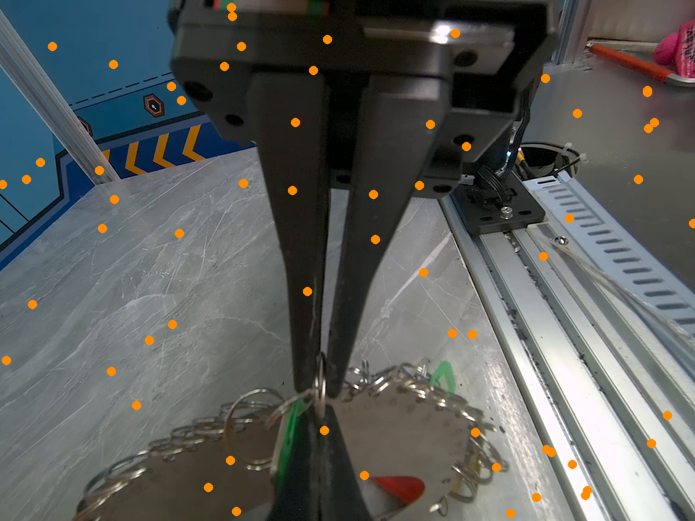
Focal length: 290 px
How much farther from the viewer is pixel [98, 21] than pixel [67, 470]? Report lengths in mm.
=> 287
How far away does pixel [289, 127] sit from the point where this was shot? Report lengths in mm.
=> 69
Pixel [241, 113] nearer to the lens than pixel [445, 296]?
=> yes
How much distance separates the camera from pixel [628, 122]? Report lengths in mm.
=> 392
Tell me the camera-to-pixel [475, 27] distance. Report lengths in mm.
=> 77
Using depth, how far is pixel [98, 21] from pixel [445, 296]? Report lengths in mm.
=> 743
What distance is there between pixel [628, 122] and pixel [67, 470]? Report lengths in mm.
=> 662
